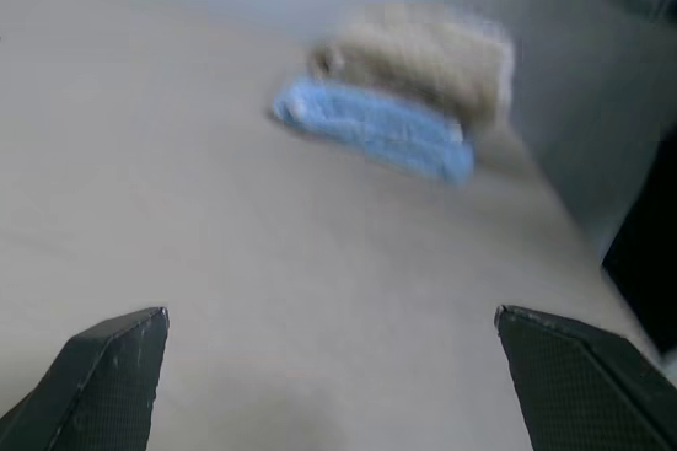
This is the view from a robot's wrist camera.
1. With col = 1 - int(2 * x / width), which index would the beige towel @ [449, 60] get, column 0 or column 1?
Column 0.
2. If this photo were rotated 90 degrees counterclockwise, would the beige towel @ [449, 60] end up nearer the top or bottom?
Top.
